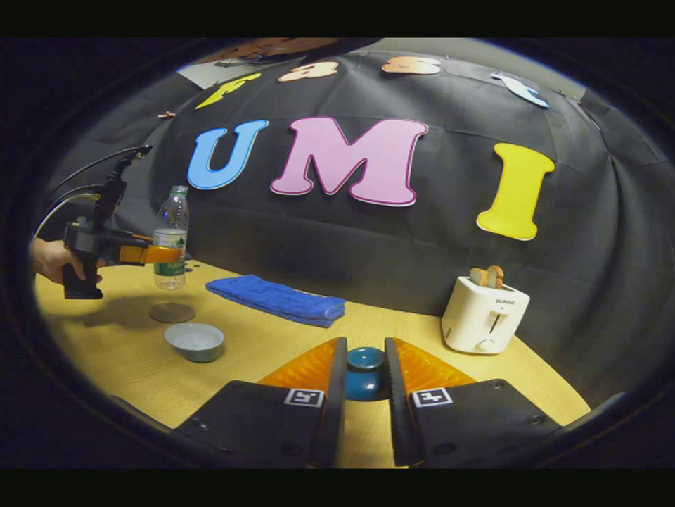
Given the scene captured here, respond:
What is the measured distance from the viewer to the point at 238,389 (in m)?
0.067

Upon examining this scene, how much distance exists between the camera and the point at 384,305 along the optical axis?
568 mm

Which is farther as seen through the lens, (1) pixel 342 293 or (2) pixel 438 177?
(1) pixel 342 293

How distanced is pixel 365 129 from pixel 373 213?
0.906 ft

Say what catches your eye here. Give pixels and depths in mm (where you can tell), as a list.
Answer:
- white toaster [484, 313]: 283 mm
- grey teacup [195, 341]: 250 mm
- wooden table [251, 366]: 253 mm
- bottle [171, 236]
- dark teal lid [365, 356]: 119 mm
- coaster [171, 312]

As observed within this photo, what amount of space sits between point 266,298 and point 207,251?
391 mm

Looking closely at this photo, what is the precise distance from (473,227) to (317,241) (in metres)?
0.391

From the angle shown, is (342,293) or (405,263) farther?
(342,293)

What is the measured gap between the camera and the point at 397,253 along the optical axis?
0.525 m

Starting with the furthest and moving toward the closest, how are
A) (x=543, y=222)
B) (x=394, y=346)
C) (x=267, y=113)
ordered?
(x=267, y=113), (x=543, y=222), (x=394, y=346)

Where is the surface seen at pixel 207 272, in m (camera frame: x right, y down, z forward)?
(-0.437, 0.066, 0.657)

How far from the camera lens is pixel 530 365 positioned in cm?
23.5

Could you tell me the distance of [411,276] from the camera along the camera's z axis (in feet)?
1.722

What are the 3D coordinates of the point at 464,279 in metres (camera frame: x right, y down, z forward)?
(0.267, 0.063, 0.419)

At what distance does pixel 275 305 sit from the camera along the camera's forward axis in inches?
18.88

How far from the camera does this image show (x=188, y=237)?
73.7 cm

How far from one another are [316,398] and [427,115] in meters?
0.699

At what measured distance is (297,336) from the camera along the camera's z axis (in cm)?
37.5
